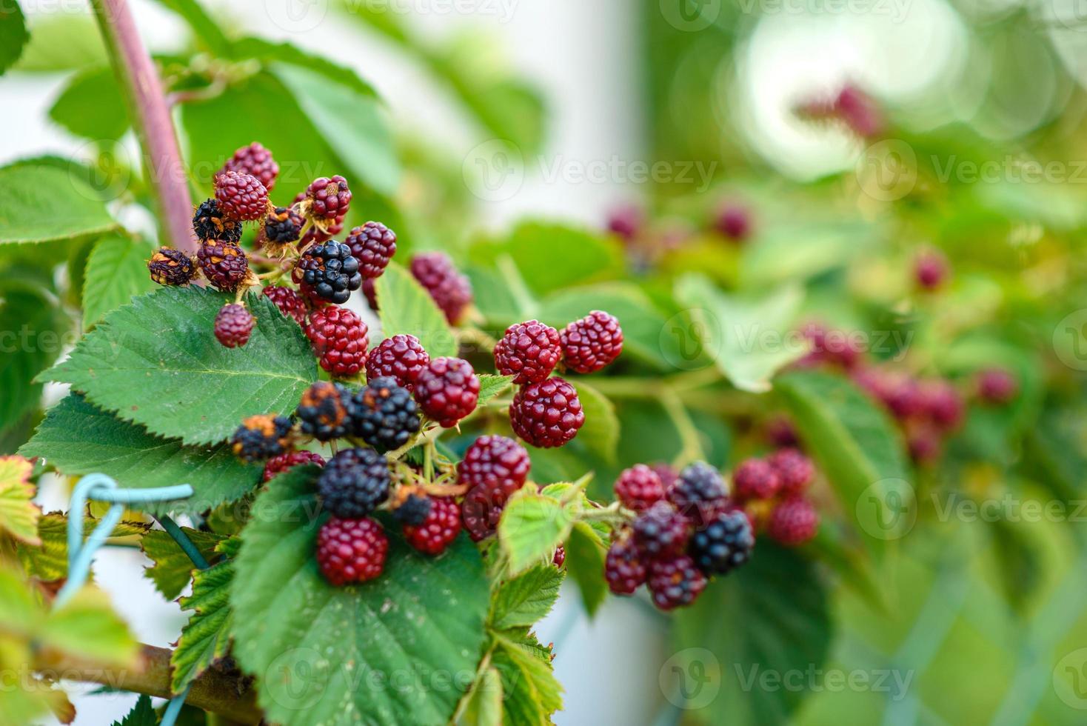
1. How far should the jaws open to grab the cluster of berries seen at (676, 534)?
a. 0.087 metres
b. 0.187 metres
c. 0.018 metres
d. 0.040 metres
d
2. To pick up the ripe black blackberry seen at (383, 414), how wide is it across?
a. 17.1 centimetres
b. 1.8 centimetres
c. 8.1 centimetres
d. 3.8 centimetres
b
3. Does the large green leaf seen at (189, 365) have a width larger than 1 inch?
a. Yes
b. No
a
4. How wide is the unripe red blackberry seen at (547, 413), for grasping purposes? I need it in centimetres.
1.8 centimetres
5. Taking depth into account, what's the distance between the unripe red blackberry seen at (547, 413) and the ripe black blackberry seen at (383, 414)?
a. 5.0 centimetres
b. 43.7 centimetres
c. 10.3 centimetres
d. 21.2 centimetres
a
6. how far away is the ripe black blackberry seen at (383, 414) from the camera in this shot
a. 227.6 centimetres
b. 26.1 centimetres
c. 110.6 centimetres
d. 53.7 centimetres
b
